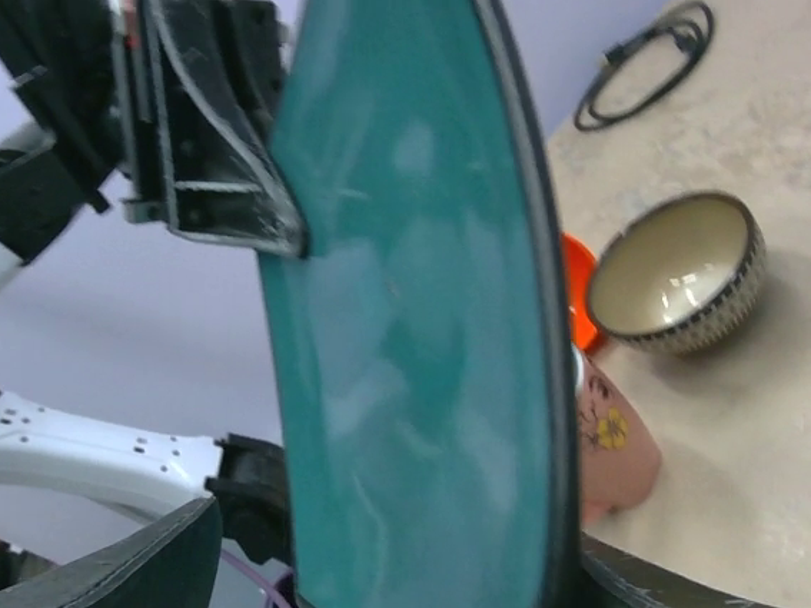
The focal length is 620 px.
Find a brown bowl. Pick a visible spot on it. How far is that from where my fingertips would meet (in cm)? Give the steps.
Where the fingertips would meet: pixel (354, 500), depth ≈ 14.6 cm
Brown bowl: pixel (675, 285), depth ≈ 43.2 cm
Ahead = object depth − fingertip depth = 43.2 − 14.6 = 28.6 cm
Right of the fingertips ≈ 22.0 cm
Down from the fingertips ≈ -7.9 cm
Total distance = √(ahead² + right² + down²) = √(28.6² + 22.0² + (-7.9)²) = 36.9 cm
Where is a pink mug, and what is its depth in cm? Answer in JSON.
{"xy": [620, 452], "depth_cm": 34.8}
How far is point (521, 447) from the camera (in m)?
0.09
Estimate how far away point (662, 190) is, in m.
0.53
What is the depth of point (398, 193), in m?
0.14
